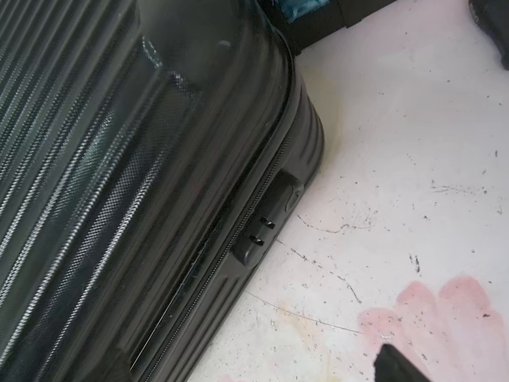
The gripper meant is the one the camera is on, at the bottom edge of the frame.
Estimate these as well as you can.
Which way and how far, horizontally and vertically, to line the fingers up with the screwdriver at column 503, row 23? Answer in a sentence.
The planar move that aligns the end effector with the screwdriver at column 503, row 23 is 20.4 centimeters right and 10.0 centimeters up.
Going 4.8 centimeters along the direction the fingers point: short of the zippers at column 196, row 294 still? Yes or no?
Yes.
How much left-right adjustment before the fingers are lined up with the zippers at column 196, row 294? Answer in a sentence.
With respect to the gripper tips, the lateral displacement of the zippers at column 196, row 294 is 4.0 centimeters left.
How much approach distance remains between the fingertips and the screwdriver at column 503, row 23? Answer in a sentence.
In the gripper's forward direction, the gap from the tips to the screwdriver at column 503, row 23 measures 20.8 centimeters.
